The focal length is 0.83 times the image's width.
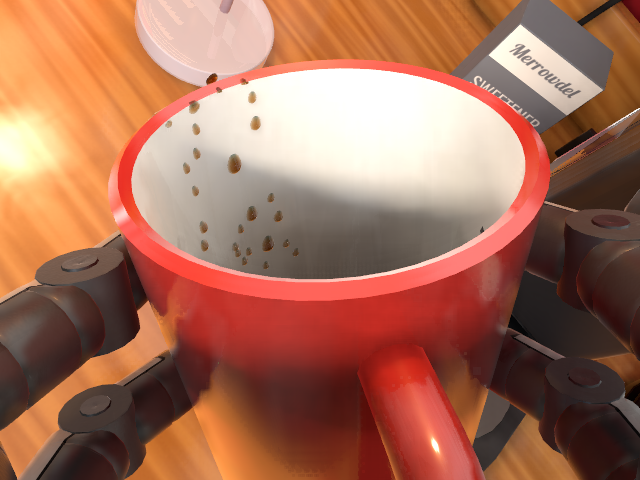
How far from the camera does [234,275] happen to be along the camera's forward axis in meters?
0.074

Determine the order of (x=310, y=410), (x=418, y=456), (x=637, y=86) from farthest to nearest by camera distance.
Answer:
1. (x=637, y=86)
2. (x=310, y=410)
3. (x=418, y=456)

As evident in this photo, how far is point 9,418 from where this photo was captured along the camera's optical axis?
0.270 feet

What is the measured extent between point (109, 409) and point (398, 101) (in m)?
0.097

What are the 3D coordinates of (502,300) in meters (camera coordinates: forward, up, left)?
(0.089, -0.010, -0.030)

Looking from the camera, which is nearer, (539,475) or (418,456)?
(418,456)

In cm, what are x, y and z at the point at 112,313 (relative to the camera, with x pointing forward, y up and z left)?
(10.1, -1.4, 3.9)

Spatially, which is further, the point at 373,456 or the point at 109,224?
the point at 109,224

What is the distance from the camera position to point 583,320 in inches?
14.20

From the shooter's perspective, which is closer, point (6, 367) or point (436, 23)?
point (6, 367)

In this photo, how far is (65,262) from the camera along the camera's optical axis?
102 millimetres

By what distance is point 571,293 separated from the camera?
0.348 feet

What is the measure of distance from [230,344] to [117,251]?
0.039 metres

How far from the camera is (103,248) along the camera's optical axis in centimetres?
10.9

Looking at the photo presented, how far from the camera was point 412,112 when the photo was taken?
0.129m

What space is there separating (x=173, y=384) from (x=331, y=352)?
6.7cm

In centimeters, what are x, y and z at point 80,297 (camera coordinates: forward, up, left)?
(9.5, -1.0, 4.2)

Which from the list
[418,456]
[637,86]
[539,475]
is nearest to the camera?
[418,456]

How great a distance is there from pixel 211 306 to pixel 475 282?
0.126ft

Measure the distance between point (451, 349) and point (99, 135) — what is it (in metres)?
0.329

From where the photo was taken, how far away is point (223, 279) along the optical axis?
0.074 meters

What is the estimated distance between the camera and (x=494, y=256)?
7.7 centimetres

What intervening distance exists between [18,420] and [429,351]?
27.9 centimetres
